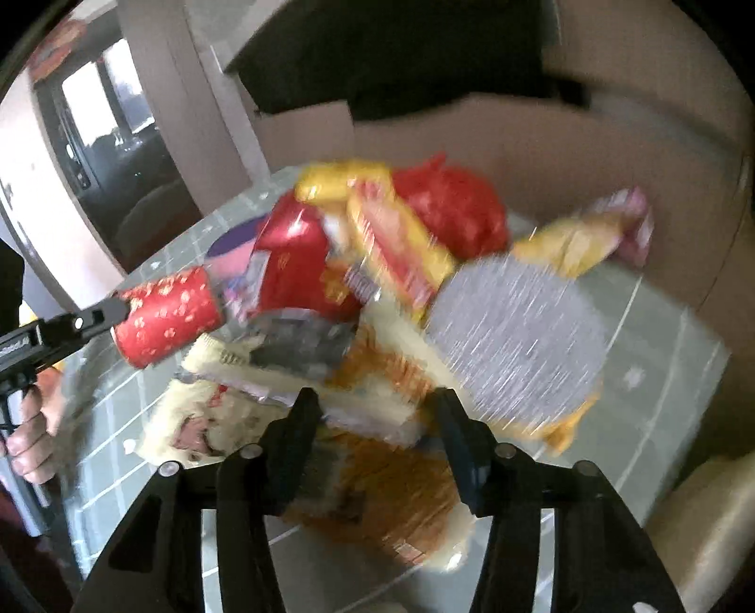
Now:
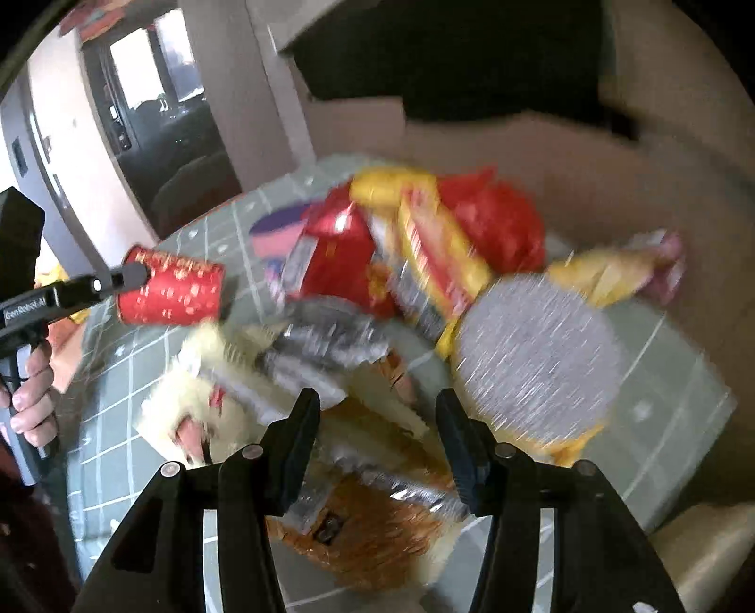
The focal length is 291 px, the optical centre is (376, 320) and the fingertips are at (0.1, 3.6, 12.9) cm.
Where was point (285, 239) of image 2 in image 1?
[241, 257]
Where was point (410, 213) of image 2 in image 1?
[360, 206]
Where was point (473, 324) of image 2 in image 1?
[441, 315]
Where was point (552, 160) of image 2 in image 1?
[503, 138]
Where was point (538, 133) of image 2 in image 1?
[486, 114]
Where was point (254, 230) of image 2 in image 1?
[212, 252]
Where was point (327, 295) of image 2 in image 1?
[285, 307]
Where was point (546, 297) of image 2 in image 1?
[513, 277]
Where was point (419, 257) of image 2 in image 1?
[373, 250]
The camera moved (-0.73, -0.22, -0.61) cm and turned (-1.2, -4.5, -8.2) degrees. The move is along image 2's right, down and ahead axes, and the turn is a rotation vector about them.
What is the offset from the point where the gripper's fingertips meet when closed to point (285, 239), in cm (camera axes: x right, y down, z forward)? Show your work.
Same point in image 1: (241, 257)
Lens distortion: small
With the camera's turn undone = (241, 257) rotated by (1.2, 4.5, 8.2) degrees = (278, 236)
Parallax in x = 278 - 285 = -7 px, too small to triangulate
Depth ≈ 22.5 cm
Right of the camera ≈ -7.5 cm
Down from the camera ≈ -6.7 cm
From the fingertips = (right, down, depth) - fingertips = (-7.5, -6.7, 22.5) - (0.1, 3.6, 12.9) = (-7.6, -10.3, 9.6) cm
Between the fingers? no
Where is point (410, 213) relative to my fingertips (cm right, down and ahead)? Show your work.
Same point in image 1: (360, 206)
Lens distortion: too large to triangulate
Depth ≈ 14.8 cm
Right of the camera ≈ 1.8 cm
Down from the camera ≈ -5.7 cm
From the fingertips = (right, down, depth) - fingertips = (1.8, -5.7, 14.8) - (0.1, 3.6, 12.9) = (1.7, -9.3, 1.9) cm
Between the fingers? no
